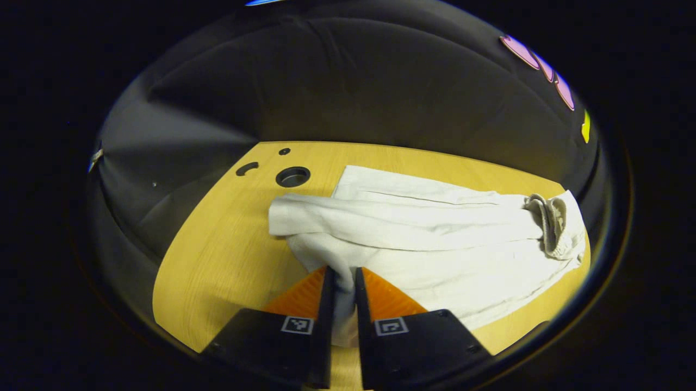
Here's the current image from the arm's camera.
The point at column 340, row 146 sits 32 centimeters from the camera.
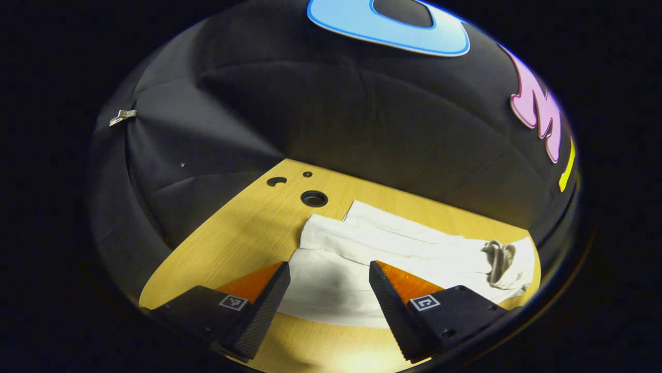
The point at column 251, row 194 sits 30 centimeters from the camera.
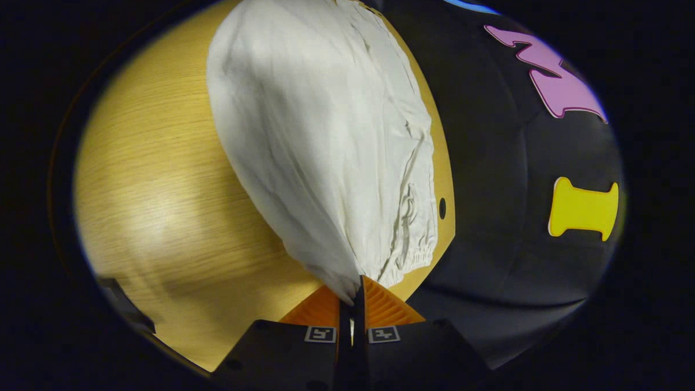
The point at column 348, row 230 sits 17 centimeters from the camera.
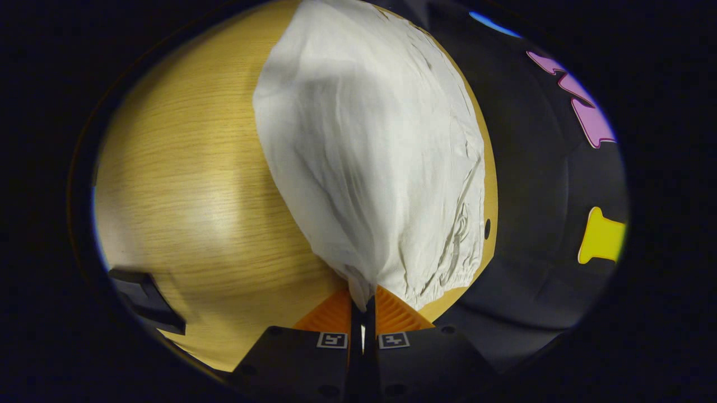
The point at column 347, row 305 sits 10 centimeters from the camera.
